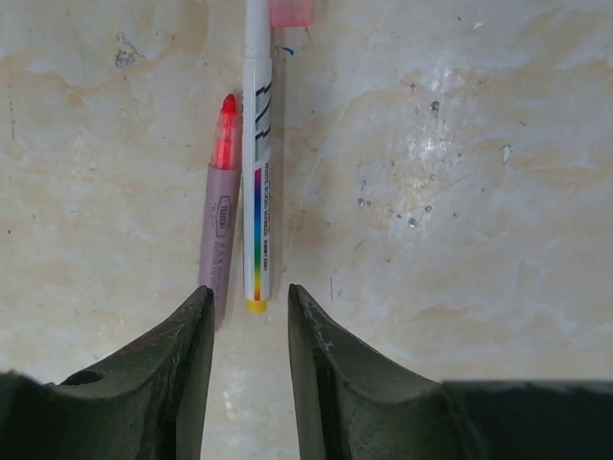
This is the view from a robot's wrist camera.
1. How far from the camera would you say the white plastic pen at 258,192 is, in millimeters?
157 millimeters
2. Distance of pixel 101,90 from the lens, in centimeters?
15.2 centimeters
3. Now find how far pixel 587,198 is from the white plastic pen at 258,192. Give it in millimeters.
117 millimeters
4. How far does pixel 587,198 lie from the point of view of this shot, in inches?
6.3 inches
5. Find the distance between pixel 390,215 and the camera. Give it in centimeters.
16.7 centimeters
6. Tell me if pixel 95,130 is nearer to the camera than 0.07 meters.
no
